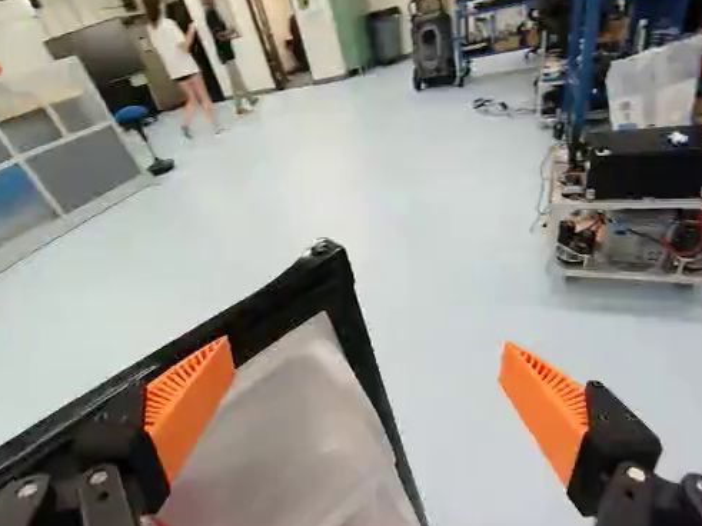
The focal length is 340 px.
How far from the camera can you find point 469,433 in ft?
2.86

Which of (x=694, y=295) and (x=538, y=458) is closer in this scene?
(x=538, y=458)

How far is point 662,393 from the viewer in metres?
0.82

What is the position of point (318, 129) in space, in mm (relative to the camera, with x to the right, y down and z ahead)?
(-361, -1514, 3968)

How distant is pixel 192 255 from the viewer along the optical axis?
217.8 centimetres

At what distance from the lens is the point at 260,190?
2.80 m

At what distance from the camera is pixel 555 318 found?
1102mm

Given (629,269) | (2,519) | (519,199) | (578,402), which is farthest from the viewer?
(519,199)

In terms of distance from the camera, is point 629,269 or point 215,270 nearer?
point 629,269

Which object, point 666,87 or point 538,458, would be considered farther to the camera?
point 666,87

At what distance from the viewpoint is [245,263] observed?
1927 millimetres

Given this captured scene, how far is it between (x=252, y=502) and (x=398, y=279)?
49.81 inches

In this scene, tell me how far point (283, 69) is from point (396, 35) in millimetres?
2236

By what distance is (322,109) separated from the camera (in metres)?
4.78

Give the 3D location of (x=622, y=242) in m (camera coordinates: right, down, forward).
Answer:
(0.909, -0.069, 1.076)

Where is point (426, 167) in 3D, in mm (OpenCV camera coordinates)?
(540, -663, 2393)

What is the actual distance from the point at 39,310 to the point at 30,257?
1.11 metres

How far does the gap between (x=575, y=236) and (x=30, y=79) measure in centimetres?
400.3

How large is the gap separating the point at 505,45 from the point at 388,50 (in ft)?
9.73

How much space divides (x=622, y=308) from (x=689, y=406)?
36.3cm

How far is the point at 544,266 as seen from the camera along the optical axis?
1315 mm

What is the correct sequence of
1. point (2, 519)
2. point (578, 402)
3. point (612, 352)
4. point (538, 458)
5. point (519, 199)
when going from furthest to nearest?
point (519, 199) → point (612, 352) → point (538, 458) → point (578, 402) → point (2, 519)

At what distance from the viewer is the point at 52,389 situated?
4.811 feet
